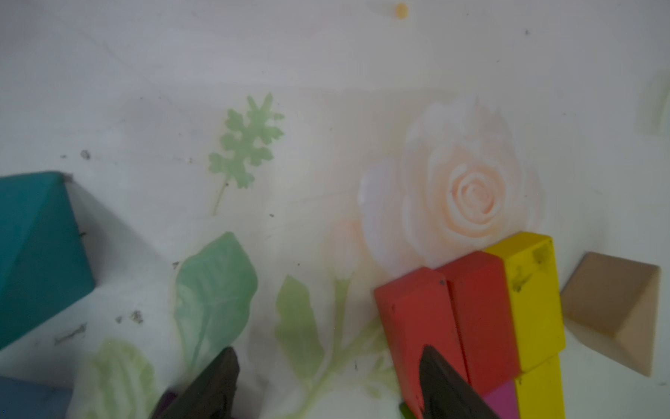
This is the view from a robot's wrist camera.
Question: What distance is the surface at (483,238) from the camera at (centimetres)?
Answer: Its depth is about 12.9 cm.

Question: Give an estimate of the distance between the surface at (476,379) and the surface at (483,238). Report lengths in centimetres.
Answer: They're about 6.2 cm apart.

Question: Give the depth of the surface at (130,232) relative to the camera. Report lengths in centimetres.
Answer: I'd say 8.6 cm.

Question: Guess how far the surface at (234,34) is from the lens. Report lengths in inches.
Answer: It's about 3.5 in away.

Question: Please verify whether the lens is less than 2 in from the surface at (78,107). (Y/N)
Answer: N

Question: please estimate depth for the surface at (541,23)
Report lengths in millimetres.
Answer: 125 mm, roughly.

